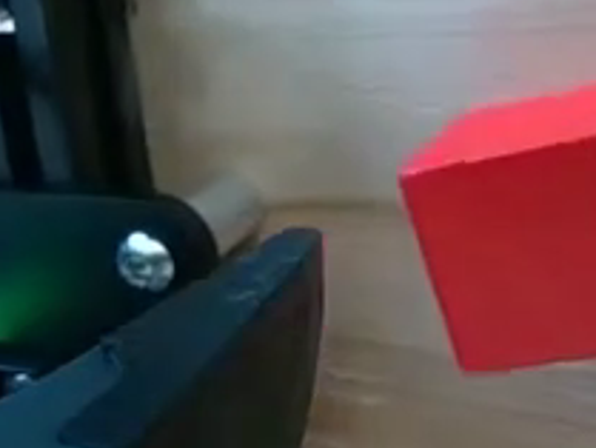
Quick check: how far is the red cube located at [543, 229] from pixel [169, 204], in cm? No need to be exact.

The distance is about 6 centimeters.

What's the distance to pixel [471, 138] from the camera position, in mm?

Maybe 131 millimeters.

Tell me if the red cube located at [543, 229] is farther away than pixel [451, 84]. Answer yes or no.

No.

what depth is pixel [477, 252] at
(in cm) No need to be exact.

Looks like 12 centimeters.

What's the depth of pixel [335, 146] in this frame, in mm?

Depth: 164 millimeters.

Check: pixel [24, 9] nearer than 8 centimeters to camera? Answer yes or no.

No.

